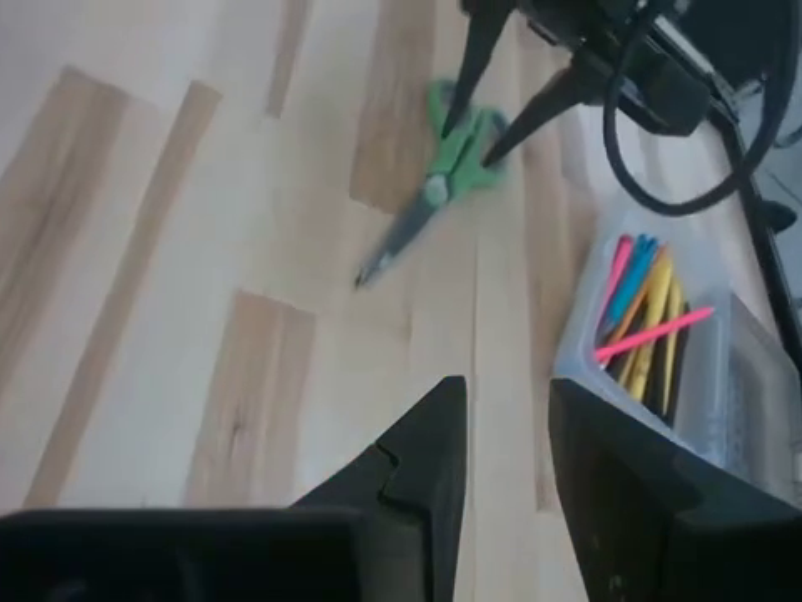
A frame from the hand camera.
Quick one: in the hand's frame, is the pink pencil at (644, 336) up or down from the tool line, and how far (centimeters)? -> Down 10.0 cm
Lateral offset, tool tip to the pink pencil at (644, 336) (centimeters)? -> Right 11.9 cm
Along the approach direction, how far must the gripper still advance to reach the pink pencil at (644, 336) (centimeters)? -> 25.5 cm
